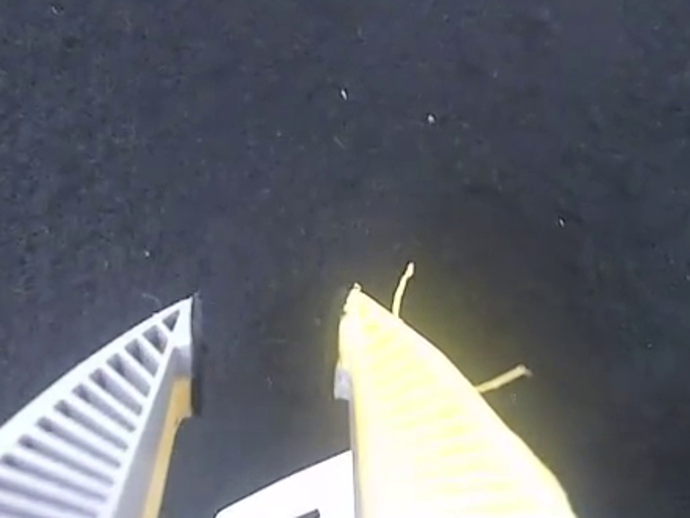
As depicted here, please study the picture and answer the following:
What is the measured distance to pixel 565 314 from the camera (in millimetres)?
197

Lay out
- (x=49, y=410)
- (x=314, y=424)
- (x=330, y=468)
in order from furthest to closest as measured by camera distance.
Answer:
1. (x=314, y=424)
2. (x=330, y=468)
3. (x=49, y=410)

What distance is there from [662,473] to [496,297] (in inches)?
2.20

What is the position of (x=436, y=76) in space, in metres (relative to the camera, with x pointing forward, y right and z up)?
(0.220, 0.028, 0.056)

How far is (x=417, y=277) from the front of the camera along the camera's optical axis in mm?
193

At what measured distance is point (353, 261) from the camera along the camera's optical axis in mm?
191

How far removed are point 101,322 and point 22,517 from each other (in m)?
0.099

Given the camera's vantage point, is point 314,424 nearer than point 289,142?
Yes

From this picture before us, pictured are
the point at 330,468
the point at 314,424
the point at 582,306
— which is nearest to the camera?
the point at 330,468

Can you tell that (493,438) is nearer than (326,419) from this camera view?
Yes

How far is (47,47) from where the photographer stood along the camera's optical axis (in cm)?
19.9

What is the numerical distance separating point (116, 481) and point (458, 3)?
195mm

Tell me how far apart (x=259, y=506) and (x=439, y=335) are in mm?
65

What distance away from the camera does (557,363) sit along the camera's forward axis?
7.51 inches

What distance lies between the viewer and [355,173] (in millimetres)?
202

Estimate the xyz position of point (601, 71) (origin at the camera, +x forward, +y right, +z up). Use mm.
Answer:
(231, 80, 59)

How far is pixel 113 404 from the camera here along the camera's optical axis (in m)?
0.096

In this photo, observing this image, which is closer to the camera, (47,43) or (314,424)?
(314,424)

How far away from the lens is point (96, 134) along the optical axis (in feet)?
0.628

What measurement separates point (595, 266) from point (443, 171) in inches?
1.89

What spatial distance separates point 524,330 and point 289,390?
0.209 feet

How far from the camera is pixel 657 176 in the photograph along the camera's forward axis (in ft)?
0.718

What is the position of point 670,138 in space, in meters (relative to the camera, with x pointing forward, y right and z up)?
(0.225, 0.097, 0.036)
